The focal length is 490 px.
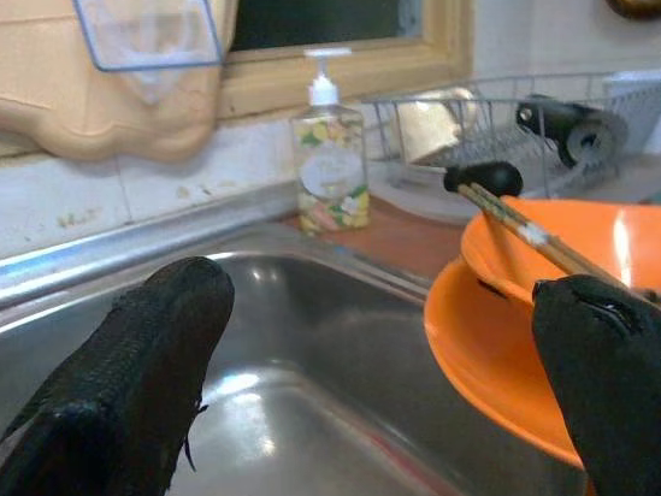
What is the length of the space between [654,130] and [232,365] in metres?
0.590

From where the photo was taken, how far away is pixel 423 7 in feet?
2.543

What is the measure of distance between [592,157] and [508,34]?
0.367 metres

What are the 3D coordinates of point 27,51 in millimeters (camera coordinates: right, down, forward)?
(-260, -169, 415)

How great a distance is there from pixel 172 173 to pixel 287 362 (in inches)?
9.37

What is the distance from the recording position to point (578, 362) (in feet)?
0.264

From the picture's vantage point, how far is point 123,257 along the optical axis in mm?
476

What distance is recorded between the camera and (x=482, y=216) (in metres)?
0.314

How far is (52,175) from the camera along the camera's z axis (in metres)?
0.459

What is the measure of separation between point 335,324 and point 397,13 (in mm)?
555

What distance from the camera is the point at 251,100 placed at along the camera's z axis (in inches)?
22.57

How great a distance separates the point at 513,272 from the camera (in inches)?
11.89

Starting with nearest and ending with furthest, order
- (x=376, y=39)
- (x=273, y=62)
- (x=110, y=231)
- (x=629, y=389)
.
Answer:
(x=629, y=389) < (x=110, y=231) < (x=273, y=62) < (x=376, y=39)

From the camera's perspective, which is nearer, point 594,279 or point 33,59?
point 594,279

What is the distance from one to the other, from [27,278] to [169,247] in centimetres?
12.7

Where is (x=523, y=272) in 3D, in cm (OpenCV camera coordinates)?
(12.3, 1.6, 30.9)

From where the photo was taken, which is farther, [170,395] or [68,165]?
[68,165]

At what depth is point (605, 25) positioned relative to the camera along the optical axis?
0.770 metres

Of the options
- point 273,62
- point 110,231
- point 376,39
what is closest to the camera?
point 110,231

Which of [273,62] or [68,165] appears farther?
[273,62]

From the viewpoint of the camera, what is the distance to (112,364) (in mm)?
64

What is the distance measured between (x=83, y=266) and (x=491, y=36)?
2.347 ft

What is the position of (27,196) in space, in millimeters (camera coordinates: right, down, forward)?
(-282, -47, 451)
